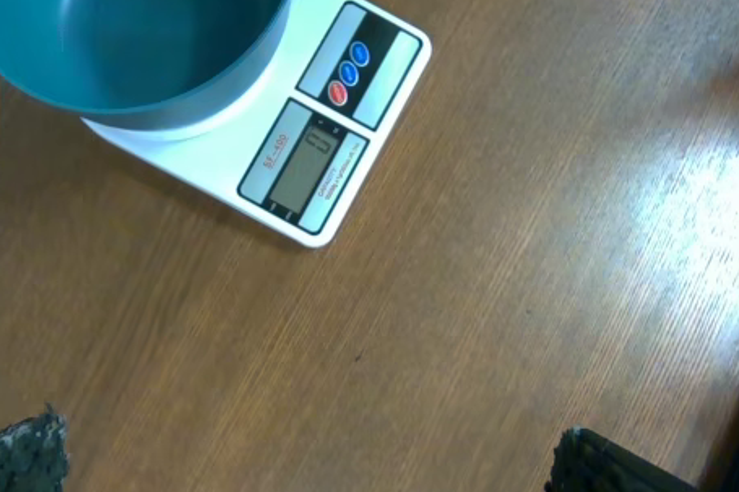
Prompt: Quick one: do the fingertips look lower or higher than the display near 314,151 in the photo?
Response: The fingertips are lower in the photo.

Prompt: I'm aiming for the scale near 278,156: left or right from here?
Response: Left, I think.

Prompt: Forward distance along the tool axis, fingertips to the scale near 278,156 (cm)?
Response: 24.1 centimeters in the pointing direction.

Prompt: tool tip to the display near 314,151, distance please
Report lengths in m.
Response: Roughly 0.244 meters.

